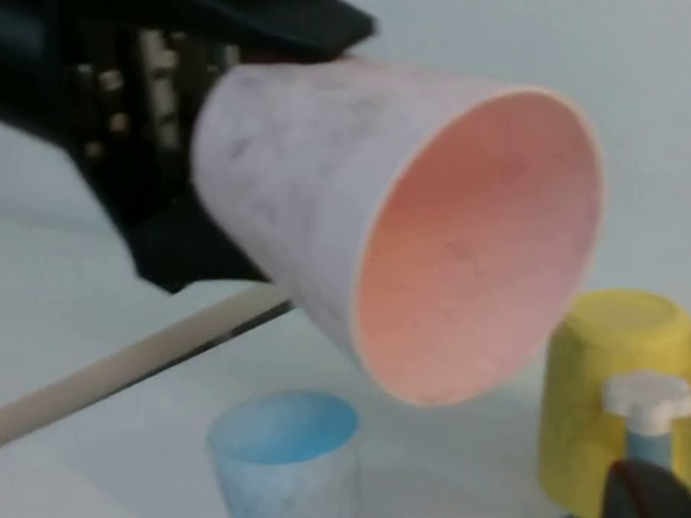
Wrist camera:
The spot at <526, 422> — depth?
Answer: It's roughly 60 cm from the lens.
Could you work out the distance between the spot at <508, 505> and the spot at <32, 226>?
Answer: I'd say 84 cm.
i need the depth for the spot at <503, 113>
Answer: Looks like 21 cm.
How distant is the spot at <450, 161> from the spot at <399, 164>?
Answer: Roughly 5 cm.
